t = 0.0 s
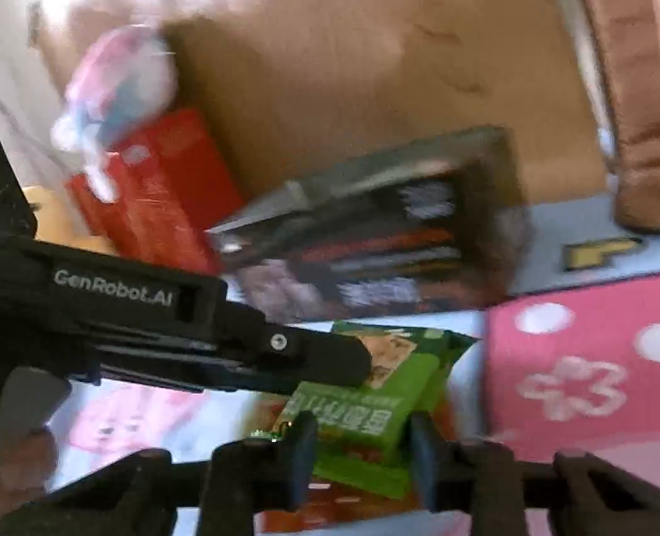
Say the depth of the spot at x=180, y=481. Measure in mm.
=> Approximately 83 millimeters
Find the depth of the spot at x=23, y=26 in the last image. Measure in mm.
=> Approximately 667 millimeters
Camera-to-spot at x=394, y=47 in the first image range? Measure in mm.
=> Approximately 413 millimeters
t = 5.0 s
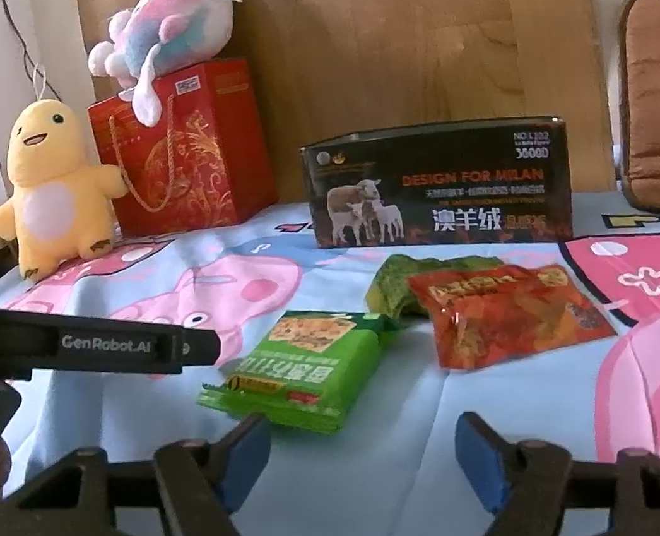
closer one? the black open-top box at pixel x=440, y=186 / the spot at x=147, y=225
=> The black open-top box at pixel x=440, y=186
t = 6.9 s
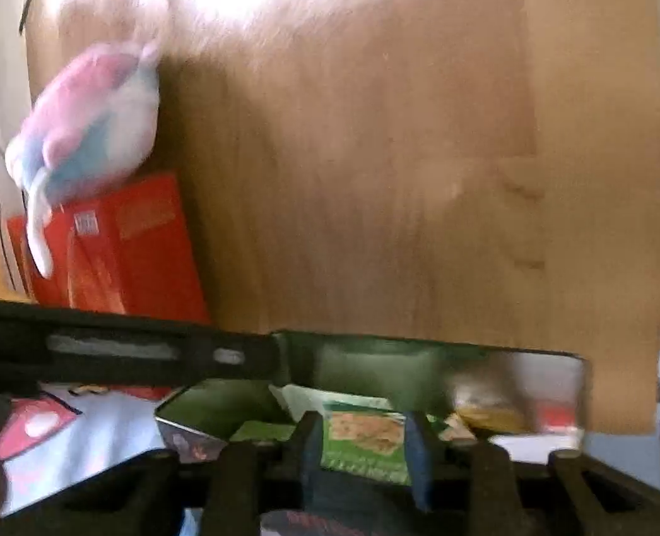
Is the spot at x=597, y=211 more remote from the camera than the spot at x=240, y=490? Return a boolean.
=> True
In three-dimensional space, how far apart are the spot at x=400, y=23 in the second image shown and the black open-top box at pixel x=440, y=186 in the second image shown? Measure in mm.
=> Approximately 269 millimeters
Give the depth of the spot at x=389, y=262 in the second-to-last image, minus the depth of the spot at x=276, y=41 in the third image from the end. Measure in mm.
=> -185 millimeters
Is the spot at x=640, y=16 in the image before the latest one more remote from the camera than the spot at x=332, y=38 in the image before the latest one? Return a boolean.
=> False
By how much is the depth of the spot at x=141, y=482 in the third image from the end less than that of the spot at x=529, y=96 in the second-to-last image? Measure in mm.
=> 388 millimeters
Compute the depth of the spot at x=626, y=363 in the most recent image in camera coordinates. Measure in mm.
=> Approximately 301 millimeters
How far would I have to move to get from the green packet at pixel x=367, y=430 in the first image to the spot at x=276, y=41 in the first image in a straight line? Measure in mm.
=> Approximately 458 millimeters
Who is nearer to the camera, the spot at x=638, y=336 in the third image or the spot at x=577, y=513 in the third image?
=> The spot at x=577, y=513 in the third image
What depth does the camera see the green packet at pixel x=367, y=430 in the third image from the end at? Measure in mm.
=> Approximately 122 millimeters
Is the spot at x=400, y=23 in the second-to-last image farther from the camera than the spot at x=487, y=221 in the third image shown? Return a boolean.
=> True
